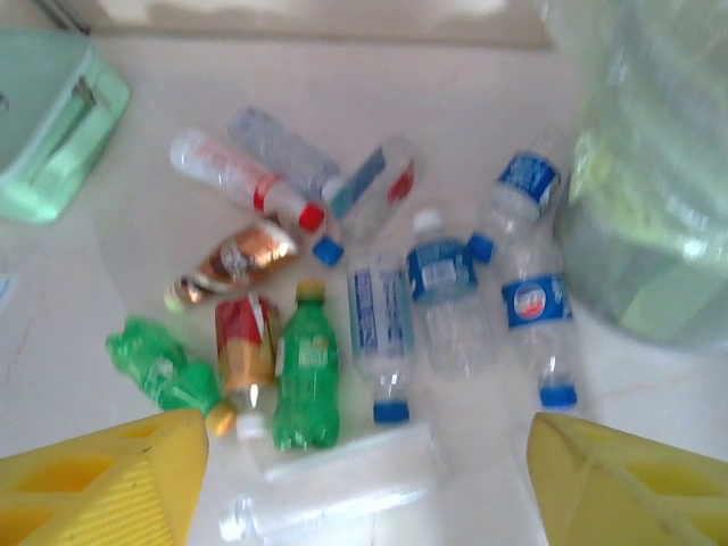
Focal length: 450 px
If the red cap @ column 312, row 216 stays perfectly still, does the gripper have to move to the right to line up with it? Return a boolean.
false
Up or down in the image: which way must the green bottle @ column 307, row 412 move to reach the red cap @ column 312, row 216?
up
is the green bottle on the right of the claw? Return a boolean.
false
